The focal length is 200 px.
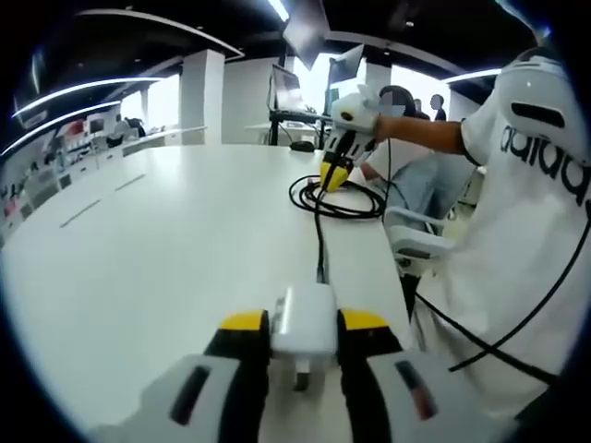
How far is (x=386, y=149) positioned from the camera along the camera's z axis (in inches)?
29.51

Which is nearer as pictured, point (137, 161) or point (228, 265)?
point (228, 265)

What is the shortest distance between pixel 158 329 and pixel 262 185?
29.9 cm

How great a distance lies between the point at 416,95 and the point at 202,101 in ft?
16.197

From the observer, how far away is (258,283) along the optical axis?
6.21 inches

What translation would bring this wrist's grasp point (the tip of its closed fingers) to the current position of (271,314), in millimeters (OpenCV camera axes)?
(-18, 19, 8)

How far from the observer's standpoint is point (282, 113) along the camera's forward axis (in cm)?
76.2

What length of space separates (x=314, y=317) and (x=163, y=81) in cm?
646.8

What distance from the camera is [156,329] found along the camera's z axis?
99 millimetres

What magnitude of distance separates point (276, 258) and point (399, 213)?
2.245ft

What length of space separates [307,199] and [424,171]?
705 mm

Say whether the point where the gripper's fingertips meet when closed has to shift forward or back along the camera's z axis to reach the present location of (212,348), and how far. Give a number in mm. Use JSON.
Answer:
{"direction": "back", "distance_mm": 63}

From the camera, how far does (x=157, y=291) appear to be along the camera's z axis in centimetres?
13.0

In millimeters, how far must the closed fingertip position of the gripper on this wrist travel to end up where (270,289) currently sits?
37

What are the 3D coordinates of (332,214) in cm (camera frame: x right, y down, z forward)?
(4.6, -0.8, 26.5)

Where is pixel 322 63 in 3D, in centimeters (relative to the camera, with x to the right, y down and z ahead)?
(54.7, -366.6, 340.8)

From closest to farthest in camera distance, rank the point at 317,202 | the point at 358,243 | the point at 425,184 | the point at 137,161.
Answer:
the point at 358,243 < the point at 317,202 < the point at 137,161 < the point at 425,184

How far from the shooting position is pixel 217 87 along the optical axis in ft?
11.546

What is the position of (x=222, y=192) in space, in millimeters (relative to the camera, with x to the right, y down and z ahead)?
(-135, -49, 319)

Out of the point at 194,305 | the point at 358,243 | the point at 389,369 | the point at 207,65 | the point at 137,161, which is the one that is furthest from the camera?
the point at 207,65

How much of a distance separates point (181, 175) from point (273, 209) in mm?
289

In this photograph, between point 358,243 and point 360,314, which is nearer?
point 360,314

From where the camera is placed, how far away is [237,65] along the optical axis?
12.532ft

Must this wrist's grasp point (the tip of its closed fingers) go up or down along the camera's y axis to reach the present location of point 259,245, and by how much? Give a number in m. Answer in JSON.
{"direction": "up", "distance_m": 0.024}

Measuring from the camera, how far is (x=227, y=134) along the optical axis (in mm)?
4769

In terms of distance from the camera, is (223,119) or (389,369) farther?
(223,119)

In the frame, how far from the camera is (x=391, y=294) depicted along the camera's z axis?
0.152 metres
